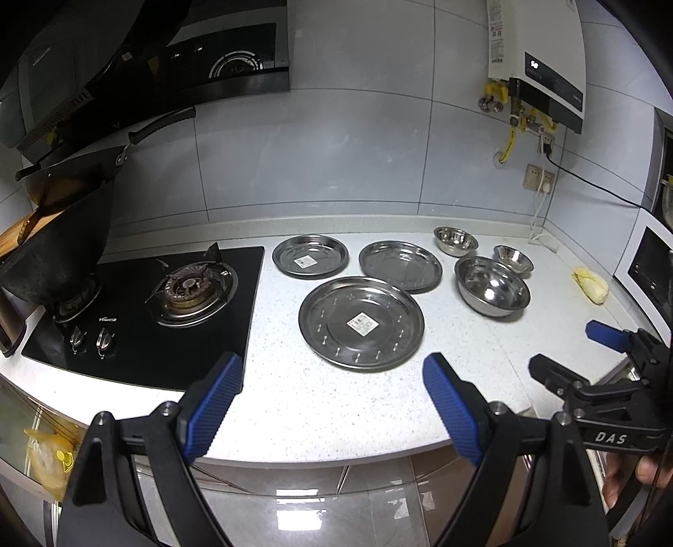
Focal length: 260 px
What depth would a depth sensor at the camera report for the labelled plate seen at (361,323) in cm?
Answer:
41.7
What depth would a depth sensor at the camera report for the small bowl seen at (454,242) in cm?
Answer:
62.6
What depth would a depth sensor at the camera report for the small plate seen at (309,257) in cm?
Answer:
57.8
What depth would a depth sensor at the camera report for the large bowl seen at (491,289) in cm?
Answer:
48.8
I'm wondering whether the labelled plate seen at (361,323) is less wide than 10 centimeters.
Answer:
No
